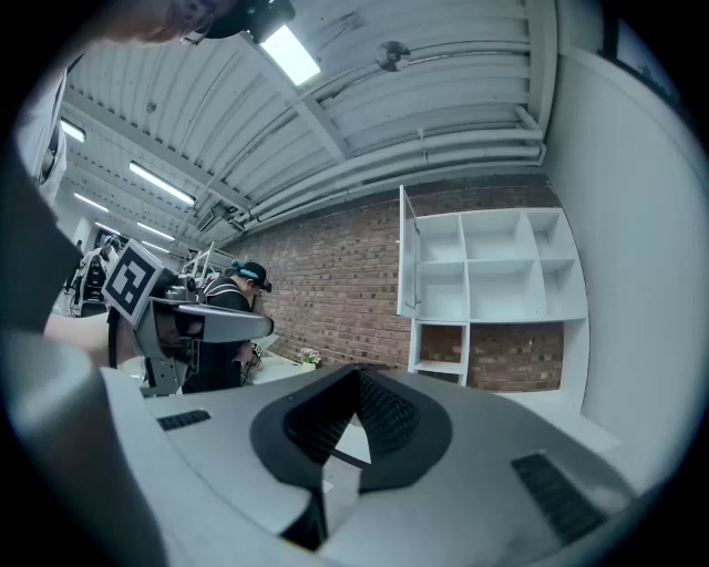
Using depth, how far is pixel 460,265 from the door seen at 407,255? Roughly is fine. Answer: Roughly 15 inches.
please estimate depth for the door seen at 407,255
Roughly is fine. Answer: Looks like 29 inches.
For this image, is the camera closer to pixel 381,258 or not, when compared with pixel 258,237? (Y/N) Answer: Y.
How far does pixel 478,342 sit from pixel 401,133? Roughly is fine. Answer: 74 inches
